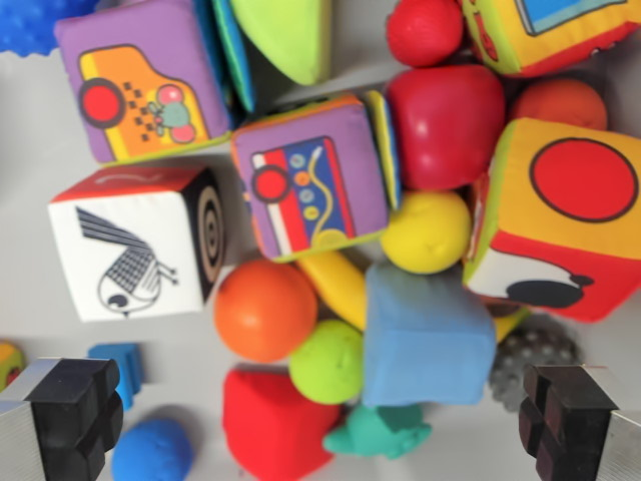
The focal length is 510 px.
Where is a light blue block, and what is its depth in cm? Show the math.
Position in the image: (431, 341)
Edges: (365, 333), (495, 337)
Apparent span = sqrt((495 - 365)^2 + (337 - 333)^2) = 130 px
Physical span: about 8.1 cm
Depth = focal length * physical span / apparent span = 510 * 8.1 / 130 = 31.8 cm
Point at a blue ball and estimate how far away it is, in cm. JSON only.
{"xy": [154, 451], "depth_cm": 38.6}
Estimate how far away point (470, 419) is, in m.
0.418
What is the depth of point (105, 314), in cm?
31.1
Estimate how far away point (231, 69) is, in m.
0.277
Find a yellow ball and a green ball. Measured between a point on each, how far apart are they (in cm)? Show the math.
Yellow ball: at (426, 237), depth: about 32.1 cm
Green ball: at (326, 366), depth: about 35.4 cm
Offset in the image plane: about 10.9 cm
Depth offset = 35.4 - 32.1 = 3.3 cm
Straight-line distance = sqrt(offset in the image plane^2 + depth offset^2) = sqrt(10.9^2 + 3.3^2) = 11.4 cm
